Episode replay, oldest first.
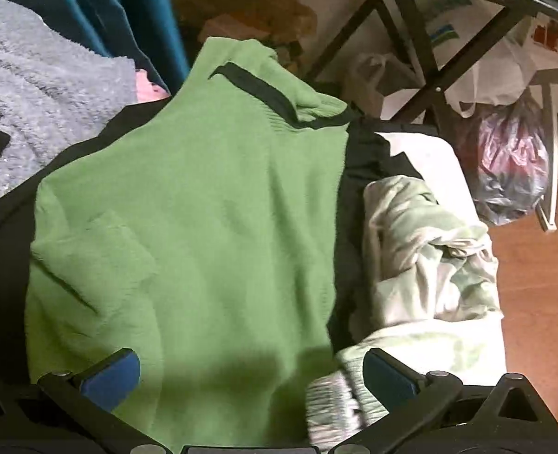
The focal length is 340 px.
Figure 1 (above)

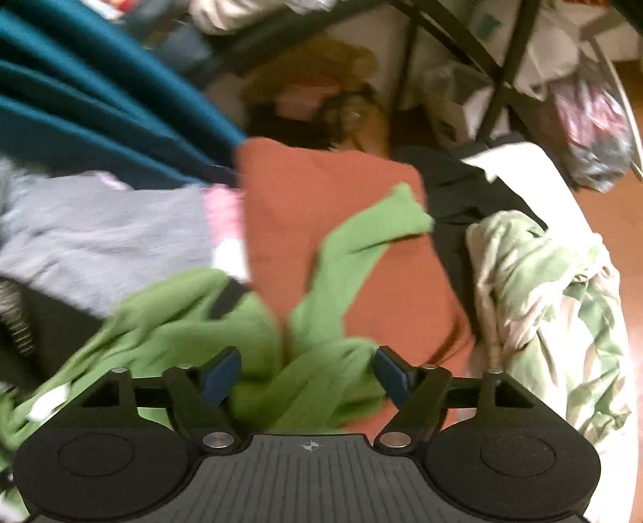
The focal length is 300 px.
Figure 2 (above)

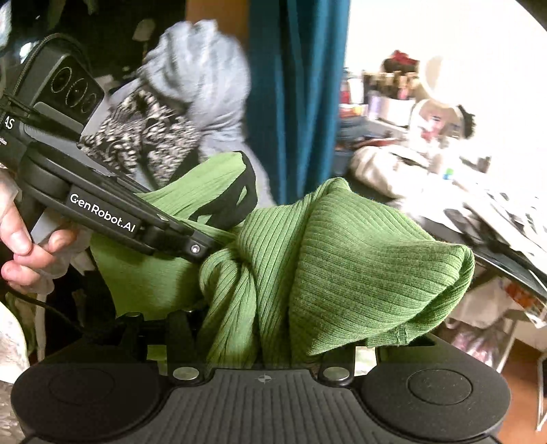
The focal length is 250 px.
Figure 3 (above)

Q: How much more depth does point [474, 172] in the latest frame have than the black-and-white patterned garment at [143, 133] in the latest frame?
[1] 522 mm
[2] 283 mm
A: [2] 283 mm
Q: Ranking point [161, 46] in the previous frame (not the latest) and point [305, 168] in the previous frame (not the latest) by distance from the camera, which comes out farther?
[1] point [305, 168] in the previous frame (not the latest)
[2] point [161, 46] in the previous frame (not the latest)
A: [2] point [161, 46] in the previous frame (not the latest)
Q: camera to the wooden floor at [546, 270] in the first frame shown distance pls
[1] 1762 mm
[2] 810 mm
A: [2] 810 mm
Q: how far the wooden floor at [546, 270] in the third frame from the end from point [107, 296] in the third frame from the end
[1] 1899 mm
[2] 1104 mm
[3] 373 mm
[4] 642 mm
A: [2] 1104 mm
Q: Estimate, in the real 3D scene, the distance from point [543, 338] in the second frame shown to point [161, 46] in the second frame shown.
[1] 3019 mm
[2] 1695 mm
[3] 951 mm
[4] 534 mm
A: [4] 534 mm
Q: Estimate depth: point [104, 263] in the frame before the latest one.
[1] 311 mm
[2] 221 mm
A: [2] 221 mm
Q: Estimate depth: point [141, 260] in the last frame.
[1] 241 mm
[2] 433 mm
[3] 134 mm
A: [3] 134 mm
